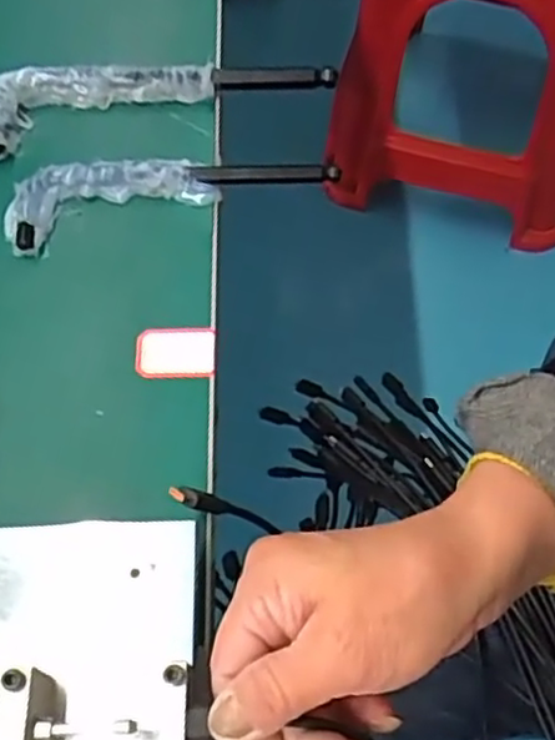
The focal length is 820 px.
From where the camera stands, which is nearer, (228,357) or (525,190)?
(525,190)

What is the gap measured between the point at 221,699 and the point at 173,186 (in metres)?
0.25

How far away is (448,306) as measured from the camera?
1.61 metres

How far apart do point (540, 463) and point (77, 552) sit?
6.89 inches

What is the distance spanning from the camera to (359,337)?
1.67 metres

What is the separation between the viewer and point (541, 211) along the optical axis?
1237 mm

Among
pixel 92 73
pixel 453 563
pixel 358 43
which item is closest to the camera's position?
pixel 453 563

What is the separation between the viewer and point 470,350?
1677mm

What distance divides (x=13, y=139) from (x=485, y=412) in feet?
0.90

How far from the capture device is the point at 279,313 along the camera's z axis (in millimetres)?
1622

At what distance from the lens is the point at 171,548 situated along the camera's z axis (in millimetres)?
311

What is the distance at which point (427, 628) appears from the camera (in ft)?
0.83

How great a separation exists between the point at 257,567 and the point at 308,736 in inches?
2.35

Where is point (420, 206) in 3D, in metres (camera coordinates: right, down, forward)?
(0.250, -0.280, 1.413)

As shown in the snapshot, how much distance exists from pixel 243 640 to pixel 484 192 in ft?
3.47

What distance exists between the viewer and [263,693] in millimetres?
252

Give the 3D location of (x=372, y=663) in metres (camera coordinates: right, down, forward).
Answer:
(0.030, 0.091, 0.249)

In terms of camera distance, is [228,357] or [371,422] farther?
[228,357]

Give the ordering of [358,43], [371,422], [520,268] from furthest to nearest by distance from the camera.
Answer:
[520,268], [358,43], [371,422]

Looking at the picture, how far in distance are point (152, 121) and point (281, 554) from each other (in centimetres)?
26.6

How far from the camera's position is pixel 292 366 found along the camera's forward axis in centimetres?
169.7

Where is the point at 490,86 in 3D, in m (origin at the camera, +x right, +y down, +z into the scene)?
(0.402, -0.528, 1.534)
